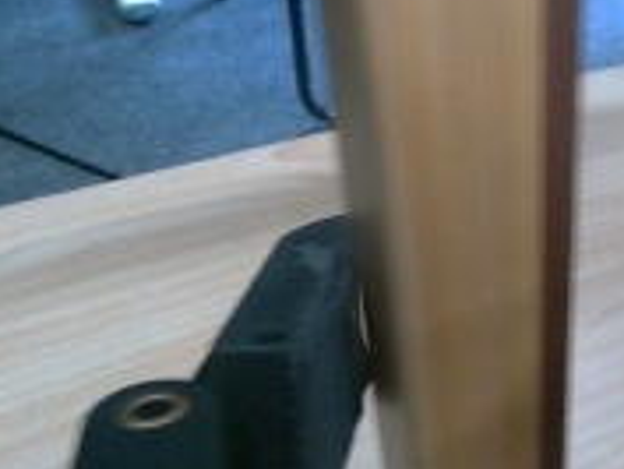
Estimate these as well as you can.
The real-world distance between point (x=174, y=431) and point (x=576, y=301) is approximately 26.6 centimetres.
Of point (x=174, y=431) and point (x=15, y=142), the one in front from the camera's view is point (x=174, y=431).
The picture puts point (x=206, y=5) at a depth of 143.2 centimetres.
